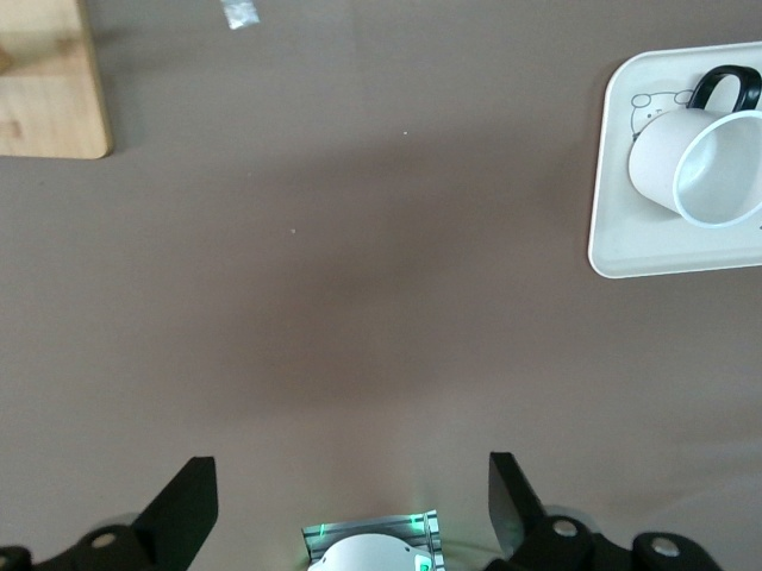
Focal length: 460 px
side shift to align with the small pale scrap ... 11 cm left.
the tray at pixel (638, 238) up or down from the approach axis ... Up.
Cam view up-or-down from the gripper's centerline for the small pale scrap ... Up.
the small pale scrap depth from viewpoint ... 38 cm.
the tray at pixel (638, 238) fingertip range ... 44 cm.
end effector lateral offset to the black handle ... 30 cm right.
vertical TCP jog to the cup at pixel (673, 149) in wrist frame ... 16 cm up.
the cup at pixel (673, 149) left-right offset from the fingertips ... 25 cm right.
